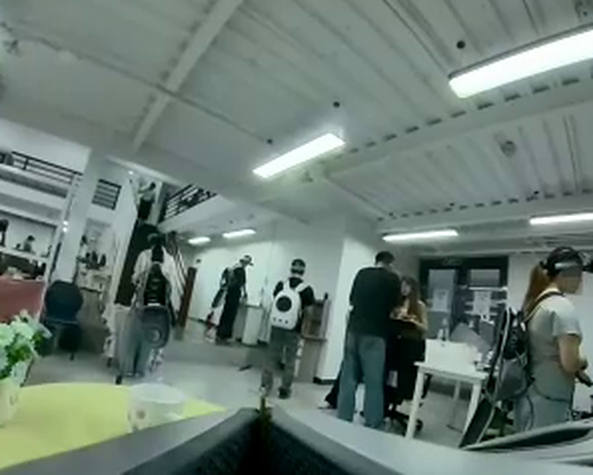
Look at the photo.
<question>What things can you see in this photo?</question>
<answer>I can see several people, backpacks, a yellow table, a pale cup, a plant with pale flowers, a white table, a staircase and long ceiling lights.</answer>
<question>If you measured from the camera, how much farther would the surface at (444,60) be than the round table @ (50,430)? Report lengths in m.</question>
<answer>1.79</answer>
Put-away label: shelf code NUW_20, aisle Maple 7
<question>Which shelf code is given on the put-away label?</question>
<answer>The shelf code is NUW_20.</answer>
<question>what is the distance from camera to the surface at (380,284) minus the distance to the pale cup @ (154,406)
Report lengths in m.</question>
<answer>2.27</answer>
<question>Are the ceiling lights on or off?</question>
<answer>The ceiling lights are on.</answer>
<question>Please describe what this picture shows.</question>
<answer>It shows a wide indoor space with white walls where several people, some wearing backpacks and headgear, are standing around, with tables in view and a staircase towards the back.</answer>
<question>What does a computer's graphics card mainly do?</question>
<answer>It mainly produces the images that are shown on the screen.</answer>
